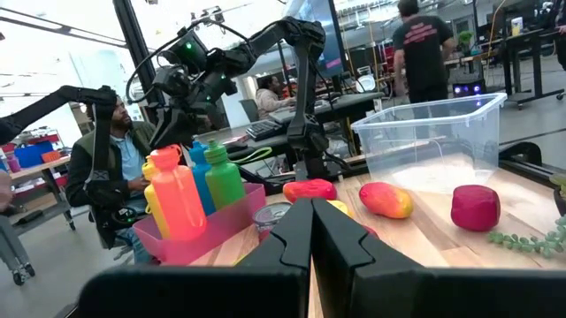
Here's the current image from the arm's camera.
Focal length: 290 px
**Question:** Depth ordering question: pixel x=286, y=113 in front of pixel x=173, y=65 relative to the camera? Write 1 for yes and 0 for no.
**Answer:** 0

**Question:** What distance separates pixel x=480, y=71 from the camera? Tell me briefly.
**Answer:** The estimated depth of pixel x=480, y=71 from the camera is 4.738m.

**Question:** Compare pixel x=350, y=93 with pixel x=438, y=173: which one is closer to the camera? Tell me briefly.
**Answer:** Between pixel x=350, y=93 and pixel x=438, y=173, the lens is nearest to pixel x=438, y=173.

